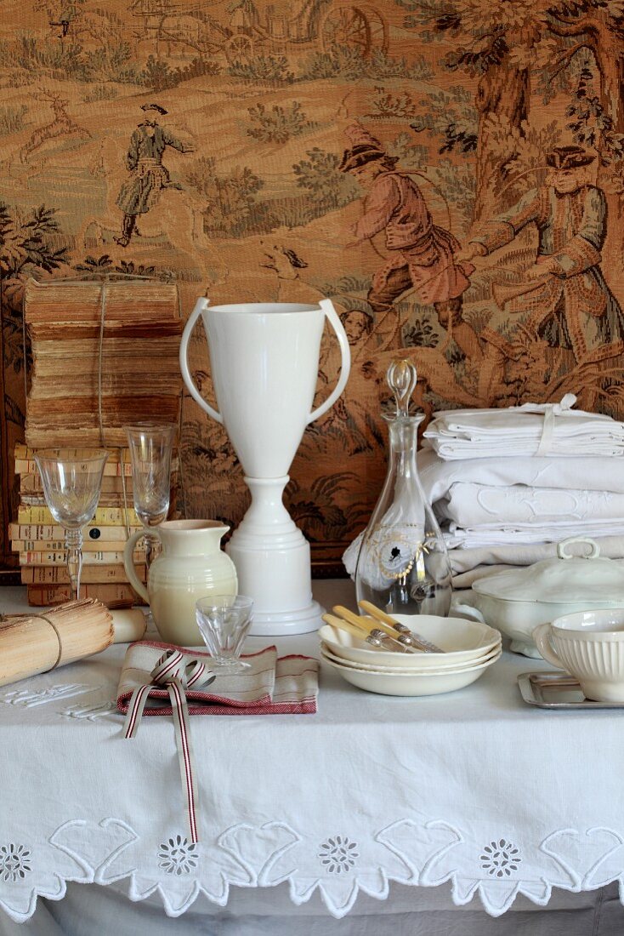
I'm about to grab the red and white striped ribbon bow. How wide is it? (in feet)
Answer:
Just about 0.3 feet.
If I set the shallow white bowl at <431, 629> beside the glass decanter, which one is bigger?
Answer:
the glass decanter
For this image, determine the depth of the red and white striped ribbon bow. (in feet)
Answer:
Around 5.5 feet.
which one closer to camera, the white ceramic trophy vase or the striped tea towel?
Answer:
Going with the striped tea towel.
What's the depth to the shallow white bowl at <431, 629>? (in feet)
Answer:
Close to 6.0 feet.
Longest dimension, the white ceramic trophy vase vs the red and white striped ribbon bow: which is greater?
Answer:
That would be the white ceramic trophy vase.
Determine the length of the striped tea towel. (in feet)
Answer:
0.7 feet or so.
